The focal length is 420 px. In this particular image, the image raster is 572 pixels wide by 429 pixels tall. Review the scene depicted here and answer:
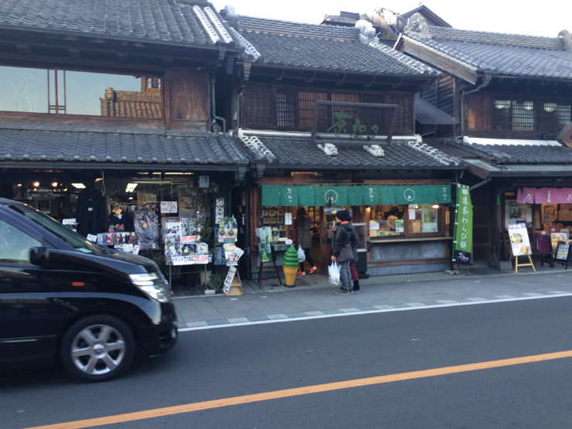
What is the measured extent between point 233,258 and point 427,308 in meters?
4.54

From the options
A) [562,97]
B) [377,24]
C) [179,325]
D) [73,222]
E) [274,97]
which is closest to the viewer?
[179,325]

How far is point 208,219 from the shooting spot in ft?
35.4

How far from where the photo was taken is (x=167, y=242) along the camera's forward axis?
9.99 m

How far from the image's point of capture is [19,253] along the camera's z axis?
15.1ft

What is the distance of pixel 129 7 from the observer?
12469 millimetres

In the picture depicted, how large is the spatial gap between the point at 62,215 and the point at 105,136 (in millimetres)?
2216

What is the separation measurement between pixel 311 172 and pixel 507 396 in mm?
8569

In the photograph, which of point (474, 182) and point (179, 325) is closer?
point (179, 325)

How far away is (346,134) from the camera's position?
1317 centimetres

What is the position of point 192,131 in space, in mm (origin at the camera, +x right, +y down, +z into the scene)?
(-2536, -2273, 11391)

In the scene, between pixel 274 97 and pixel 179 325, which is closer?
pixel 179 325

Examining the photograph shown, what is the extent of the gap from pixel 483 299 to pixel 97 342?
8.00 meters

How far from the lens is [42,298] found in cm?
456

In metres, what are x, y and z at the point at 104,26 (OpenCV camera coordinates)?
(-4.44, -4.60, 10.25)

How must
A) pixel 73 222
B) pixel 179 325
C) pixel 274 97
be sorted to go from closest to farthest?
pixel 179 325 → pixel 73 222 → pixel 274 97

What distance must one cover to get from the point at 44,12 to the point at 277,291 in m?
9.17

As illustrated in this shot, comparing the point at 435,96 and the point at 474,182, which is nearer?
the point at 474,182

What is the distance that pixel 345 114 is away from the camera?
42.4 ft

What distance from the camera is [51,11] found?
35.2ft

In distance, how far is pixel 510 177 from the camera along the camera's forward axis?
12.7 metres

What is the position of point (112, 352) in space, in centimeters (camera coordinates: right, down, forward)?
(-203, 161, 488)

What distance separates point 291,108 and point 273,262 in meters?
4.76
